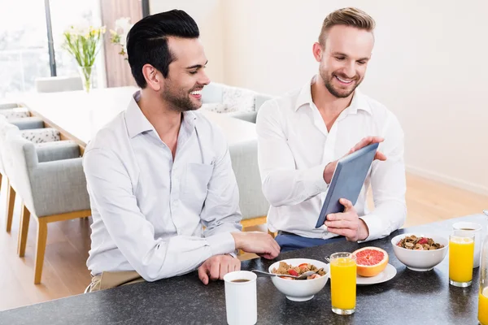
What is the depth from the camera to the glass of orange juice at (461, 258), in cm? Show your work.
Edges: (461, 230), (461, 287)
Physical size parallel to the image plane: about 13.8 cm
Size in the image = 287 - 230 = 57 px
Focal length: about 660 px
Depth = focal length * physical size / size in the image = 660 * 13.8 / 57 = 159.8 cm
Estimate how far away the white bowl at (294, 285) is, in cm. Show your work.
Edges: (270, 278), (328, 278)
Physical size parallel to the image plane: about 13.2 cm
Size in the image = 328 - 270 = 58 px
Depth = focal length * physical size / size in the image = 660 * 13.2 / 58 = 150.2 cm
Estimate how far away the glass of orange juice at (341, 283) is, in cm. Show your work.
Edges: (343, 251), (343, 315)
Physical size parallel to the image plane: about 13.8 cm
Size in the image = 315 - 251 = 64 px
Depth = focal length * physical size / size in the image = 660 * 13.8 / 64 = 142.3 cm
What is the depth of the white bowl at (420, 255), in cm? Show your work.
Edges: (393, 251), (447, 251)
Physical size parallel to the image plane: about 13.7 cm
Size in the image = 447 - 393 = 54 px
Depth = focal length * physical size / size in the image = 660 * 13.7 / 54 = 167.4 cm
